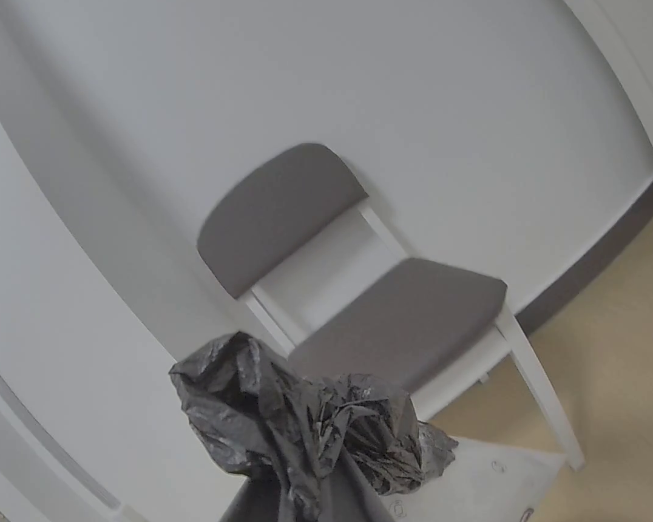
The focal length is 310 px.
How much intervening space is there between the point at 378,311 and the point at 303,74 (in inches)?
21.99

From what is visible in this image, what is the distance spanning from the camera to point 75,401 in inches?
22.81

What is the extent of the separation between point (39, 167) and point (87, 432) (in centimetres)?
65.4

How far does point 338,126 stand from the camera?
2.298 ft

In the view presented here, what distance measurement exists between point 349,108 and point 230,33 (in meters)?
0.356

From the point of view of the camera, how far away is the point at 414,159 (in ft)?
2.340

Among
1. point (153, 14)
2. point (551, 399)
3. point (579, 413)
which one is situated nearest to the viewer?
point (551, 399)

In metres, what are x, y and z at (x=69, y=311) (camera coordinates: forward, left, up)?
(0.526, 0.535, -0.102)

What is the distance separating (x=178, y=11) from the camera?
0.641m

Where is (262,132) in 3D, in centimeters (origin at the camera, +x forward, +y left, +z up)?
(70.7, 14.8, 30.5)

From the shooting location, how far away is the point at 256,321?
0.803 m

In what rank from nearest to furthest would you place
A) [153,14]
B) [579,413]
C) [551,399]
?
[551,399], [579,413], [153,14]

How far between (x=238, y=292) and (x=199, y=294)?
0.470ft

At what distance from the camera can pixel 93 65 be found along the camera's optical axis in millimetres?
667

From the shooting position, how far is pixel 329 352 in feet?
1.756

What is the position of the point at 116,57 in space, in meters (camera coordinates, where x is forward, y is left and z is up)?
(0.665, 0.562, 0.567)

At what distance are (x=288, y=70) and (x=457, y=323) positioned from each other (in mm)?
658

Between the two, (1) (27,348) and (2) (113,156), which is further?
(2) (113,156)

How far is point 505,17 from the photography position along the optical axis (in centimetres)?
62.8

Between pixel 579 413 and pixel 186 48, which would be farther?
pixel 186 48

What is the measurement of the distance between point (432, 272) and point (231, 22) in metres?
0.744

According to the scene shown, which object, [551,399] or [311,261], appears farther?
[311,261]

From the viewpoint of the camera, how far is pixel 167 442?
0.579 metres
